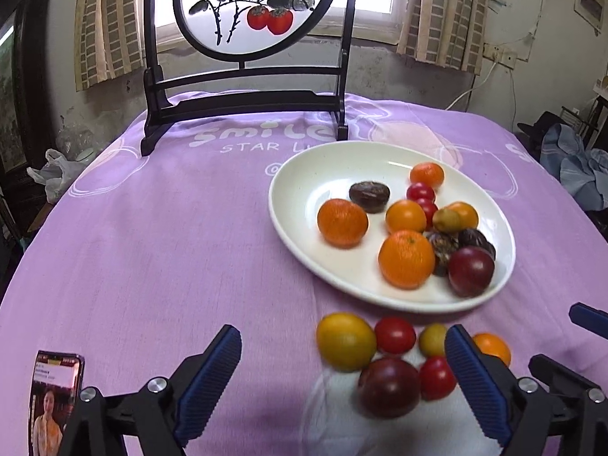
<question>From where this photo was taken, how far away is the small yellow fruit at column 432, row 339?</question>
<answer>approx. 17.7 cm</answer>
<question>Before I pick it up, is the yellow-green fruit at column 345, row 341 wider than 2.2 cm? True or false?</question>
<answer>true</answer>
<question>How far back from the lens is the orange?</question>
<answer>approx. 16.5 cm</answer>
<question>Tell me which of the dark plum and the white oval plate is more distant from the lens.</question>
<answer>the white oval plate</answer>
